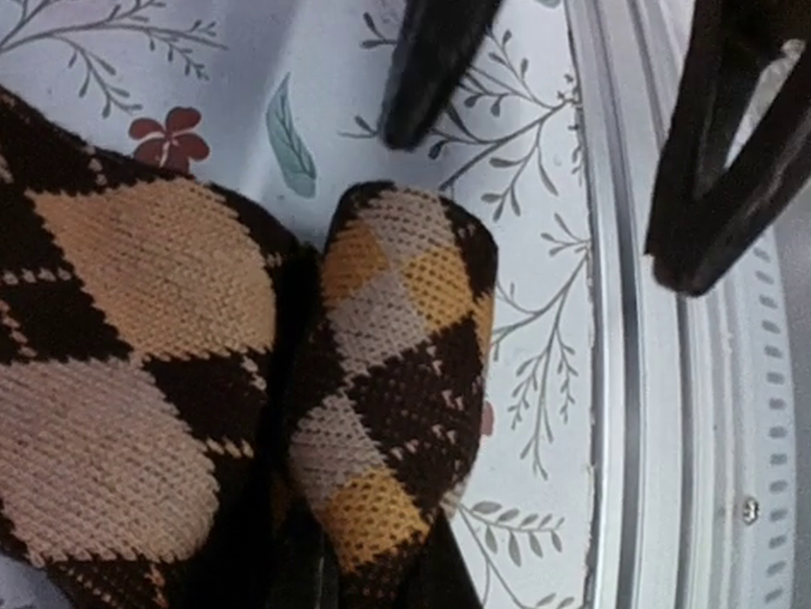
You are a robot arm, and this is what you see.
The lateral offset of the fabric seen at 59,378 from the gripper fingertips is 4.8 centimetres to the left.
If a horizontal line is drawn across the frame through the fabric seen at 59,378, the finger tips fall below it.
